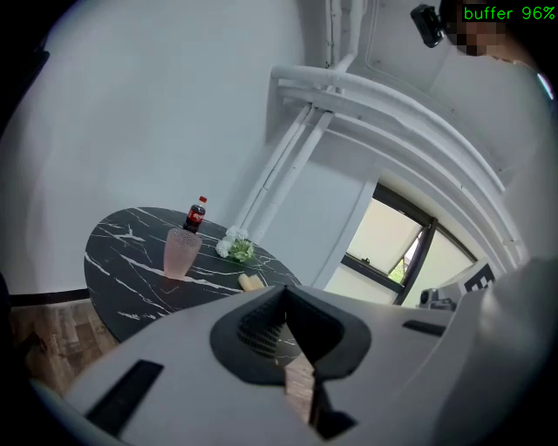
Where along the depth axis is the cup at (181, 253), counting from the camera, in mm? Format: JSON {"estimate_mm": 229}
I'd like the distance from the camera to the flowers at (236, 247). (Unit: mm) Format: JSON {"estimate_mm": 490}
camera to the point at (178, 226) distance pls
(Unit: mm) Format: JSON {"estimate_mm": 466}
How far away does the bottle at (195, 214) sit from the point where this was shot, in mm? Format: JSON {"estimate_mm": 448}
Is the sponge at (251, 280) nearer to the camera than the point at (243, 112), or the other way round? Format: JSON {"estimate": "sponge at (251, 280)"}
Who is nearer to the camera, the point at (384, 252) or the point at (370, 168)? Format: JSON {"estimate": "point at (370, 168)"}
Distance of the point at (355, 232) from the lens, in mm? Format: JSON {"estimate_mm": 970}
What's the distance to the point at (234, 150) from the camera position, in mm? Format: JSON {"estimate_mm": 928}
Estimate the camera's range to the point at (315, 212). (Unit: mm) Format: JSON {"estimate_mm": 1053}
